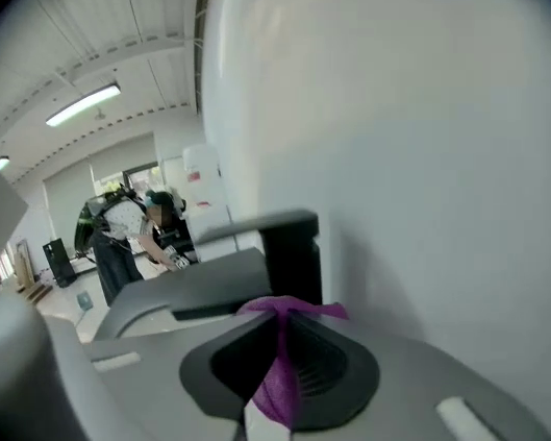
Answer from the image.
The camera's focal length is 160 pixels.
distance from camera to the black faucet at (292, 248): 5 inches
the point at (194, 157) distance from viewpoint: 41 inches
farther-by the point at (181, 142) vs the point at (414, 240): 115 inches
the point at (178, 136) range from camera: 116 inches
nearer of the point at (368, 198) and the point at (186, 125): the point at (368, 198)
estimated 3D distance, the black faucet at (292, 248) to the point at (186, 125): 157 inches
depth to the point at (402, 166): 3 inches
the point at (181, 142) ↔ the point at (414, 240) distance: 156 inches
